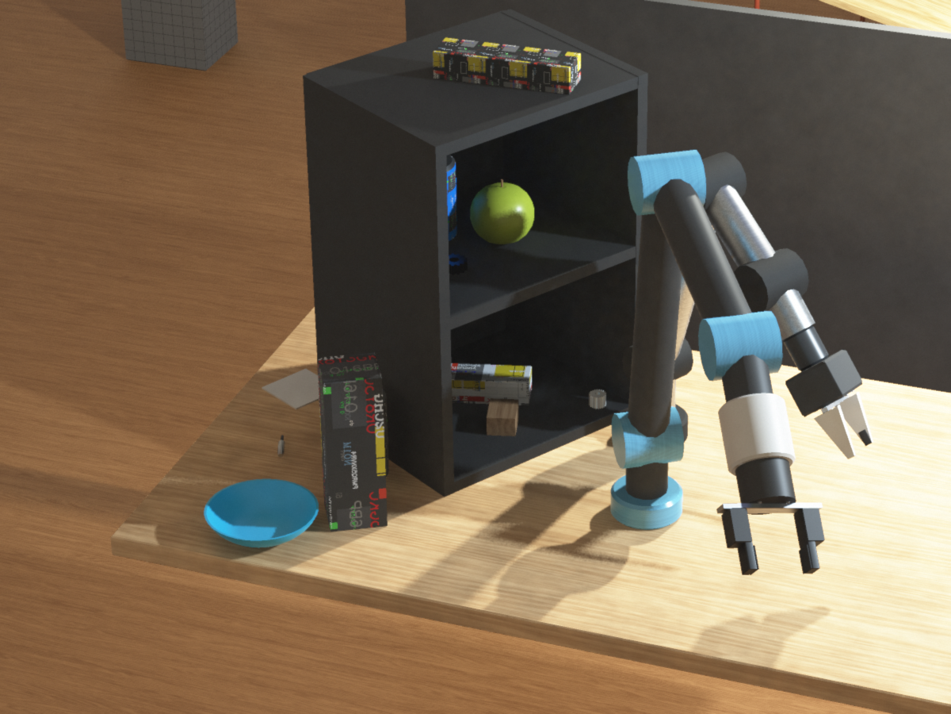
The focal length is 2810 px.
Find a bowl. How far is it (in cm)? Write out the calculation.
Position in the image: (261, 512)
Opposite edges: (204, 513), (317, 513)
Apparent span = 317 - 204 = 113 px
Actual span ≈ 14.2 cm
Depth = focal length · actual span / apparent span = 2810 · 14.2 / 113 = 353.1 cm
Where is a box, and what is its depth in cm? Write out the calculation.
Position in the image: (353, 441)
Opposite edges: (348, 355), (357, 529)
Apparent span = √((357 - 348)² + (529 - 355)²) = 174 px
Actual span ≈ 22.6 cm
Depth = focal length · actual span / apparent span = 2810 · 22.6 / 174 = 365.0 cm
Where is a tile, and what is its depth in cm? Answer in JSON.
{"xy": [295, 389], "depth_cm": 384.9}
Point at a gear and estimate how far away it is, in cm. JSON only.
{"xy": [597, 399], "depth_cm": 375.6}
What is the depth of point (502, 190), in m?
3.628
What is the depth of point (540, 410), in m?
3.761
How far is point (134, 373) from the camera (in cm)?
526.9
